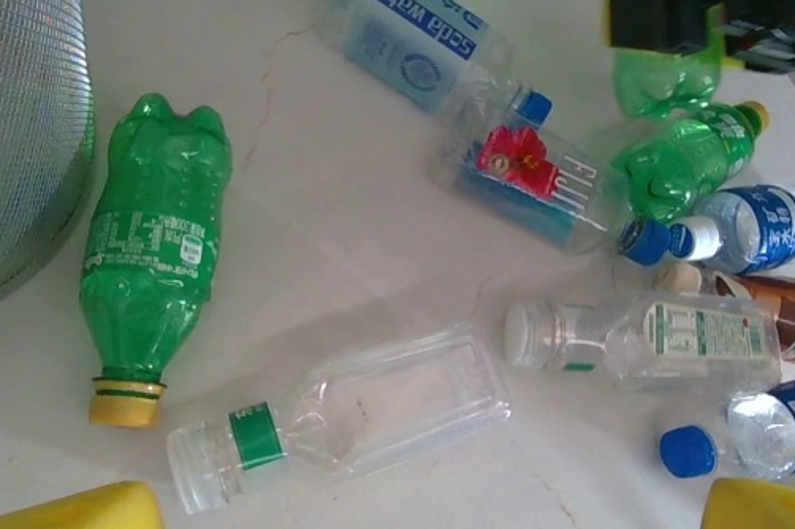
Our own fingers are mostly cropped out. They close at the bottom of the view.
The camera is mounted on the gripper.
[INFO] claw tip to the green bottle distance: 231 mm
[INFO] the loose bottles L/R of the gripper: right
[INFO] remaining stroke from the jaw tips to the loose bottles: 248 mm
